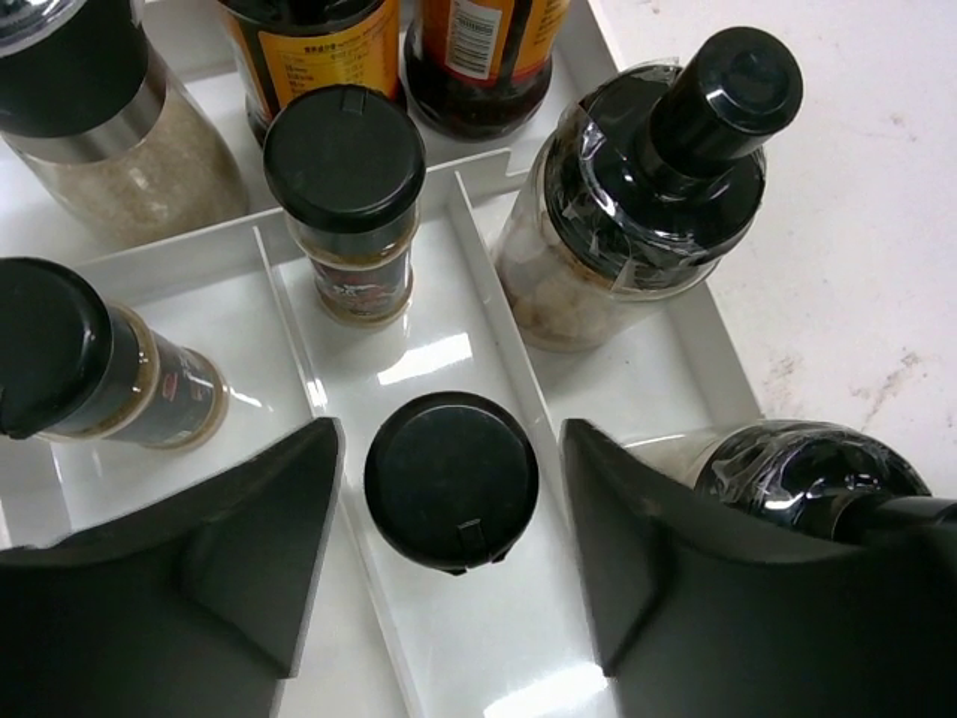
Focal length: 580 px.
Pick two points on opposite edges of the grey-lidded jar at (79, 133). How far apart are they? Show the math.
True size ≈ 4.9 cm
Opposite edges: (28, 165), (173, 78)
Size in pixels = √((173 − 28)² + (165 − 78)²) = 169 px
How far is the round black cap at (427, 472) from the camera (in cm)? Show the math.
True size ≈ 4.0 cm
Opposite edges: (369, 453), (532, 507)
Size in pixels = √((532 − 369)² + (507 − 453)²) = 172 px
Depth = focal length × true size / size in pixels = 580 × 4.0 / 172 = 13.5 cm
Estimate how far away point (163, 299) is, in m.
0.24
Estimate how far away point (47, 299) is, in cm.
13.0
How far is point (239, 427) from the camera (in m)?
0.23
